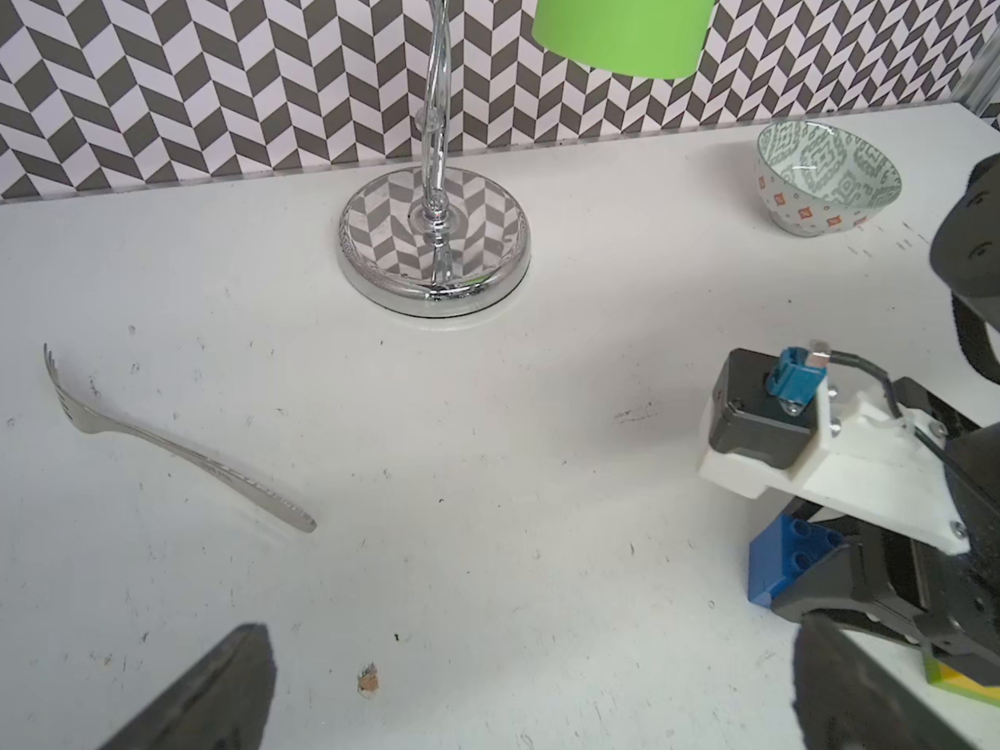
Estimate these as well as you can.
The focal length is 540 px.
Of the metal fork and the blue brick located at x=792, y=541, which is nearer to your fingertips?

the blue brick

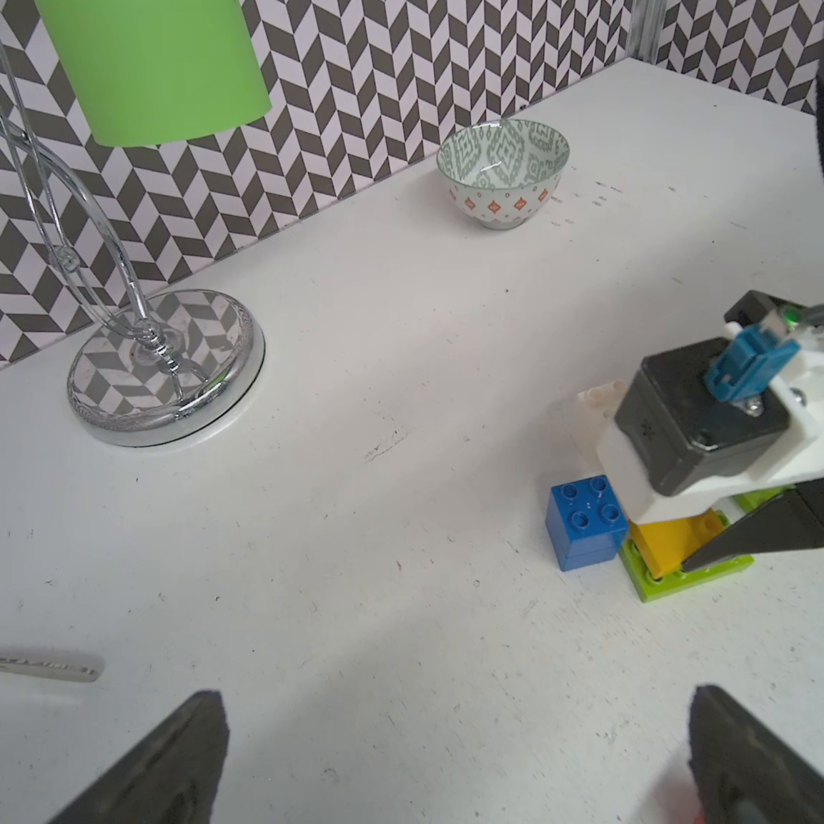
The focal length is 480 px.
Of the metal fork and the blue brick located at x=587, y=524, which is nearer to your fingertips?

the blue brick

